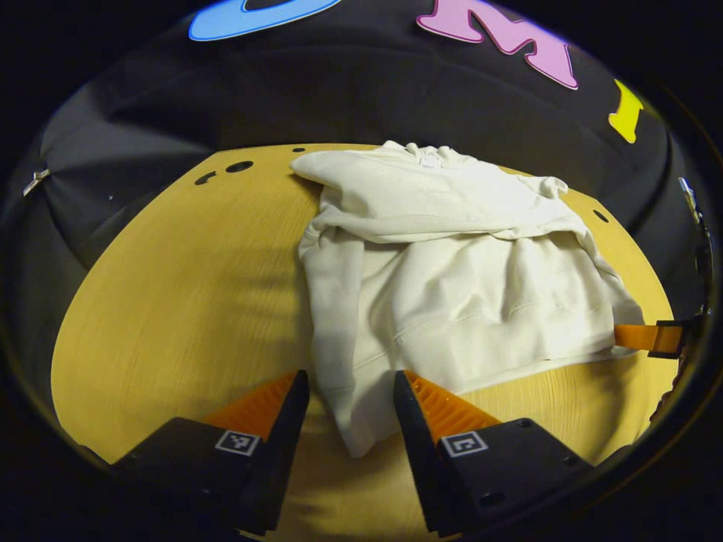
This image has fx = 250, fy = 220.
Q1. At which pixel can you see the cream sweatshirt, and how far away, in centimeters? Don't guess: give 'none' if it isn't shown.
A1. (459, 279), 19 cm

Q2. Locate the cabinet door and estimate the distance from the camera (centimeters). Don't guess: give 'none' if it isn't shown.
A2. none

